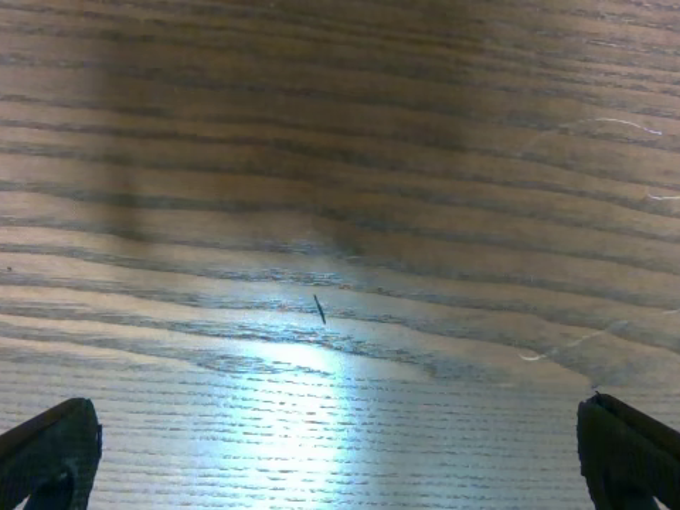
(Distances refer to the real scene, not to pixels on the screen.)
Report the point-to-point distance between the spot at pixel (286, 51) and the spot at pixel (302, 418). ~121 mm
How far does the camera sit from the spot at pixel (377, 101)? ~141 mm
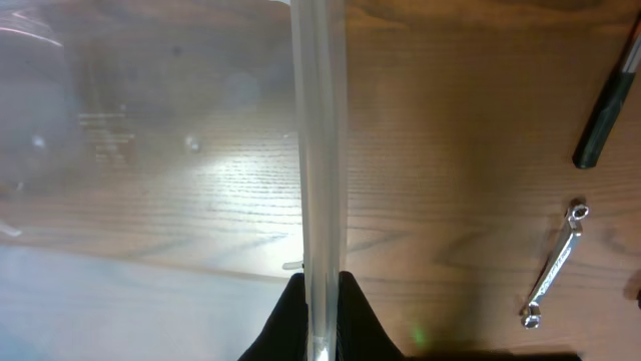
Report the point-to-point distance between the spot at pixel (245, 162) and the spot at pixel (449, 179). ~178 mm
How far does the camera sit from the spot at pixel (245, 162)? ~270 mm
